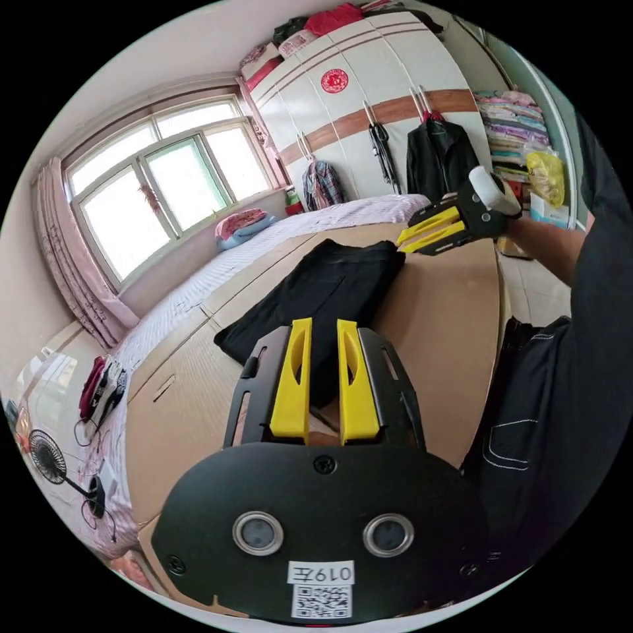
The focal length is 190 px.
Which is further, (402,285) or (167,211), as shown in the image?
(167,211)

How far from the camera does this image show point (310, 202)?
2747mm

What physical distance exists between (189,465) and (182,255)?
2.987 meters

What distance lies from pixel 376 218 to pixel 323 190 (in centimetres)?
200.2

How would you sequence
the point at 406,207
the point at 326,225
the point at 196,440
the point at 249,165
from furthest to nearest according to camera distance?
the point at 249,165
the point at 326,225
the point at 406,207
the point at 196,440

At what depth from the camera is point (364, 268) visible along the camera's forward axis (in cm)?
45.6

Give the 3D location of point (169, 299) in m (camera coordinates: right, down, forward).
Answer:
(-1.806, -0.259, 1.798)

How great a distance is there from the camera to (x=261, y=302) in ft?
1.783

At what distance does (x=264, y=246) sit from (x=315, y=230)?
0.533 metres

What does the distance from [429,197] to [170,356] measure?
263.2cm

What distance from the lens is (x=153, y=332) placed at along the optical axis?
3.971ft

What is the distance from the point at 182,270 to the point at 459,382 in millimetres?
3208

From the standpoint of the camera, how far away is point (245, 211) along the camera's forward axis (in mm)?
2340

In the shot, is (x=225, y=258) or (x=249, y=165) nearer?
(x=225, y=258)

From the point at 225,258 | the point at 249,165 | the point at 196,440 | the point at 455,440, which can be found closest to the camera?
the point at 455,440

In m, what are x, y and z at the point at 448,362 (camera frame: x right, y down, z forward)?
(0.216, 0.069, 0.263)

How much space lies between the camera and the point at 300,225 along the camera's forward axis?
5.535 ft

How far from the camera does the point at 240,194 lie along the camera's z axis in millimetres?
2893

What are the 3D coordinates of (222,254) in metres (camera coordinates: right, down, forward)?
(-1.360, -0.927, 2.298)

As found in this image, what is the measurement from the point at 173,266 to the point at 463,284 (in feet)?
10.567

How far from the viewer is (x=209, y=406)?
0.391m

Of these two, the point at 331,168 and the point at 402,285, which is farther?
the point at 331,168

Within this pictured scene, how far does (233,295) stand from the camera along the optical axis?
2.826 ft
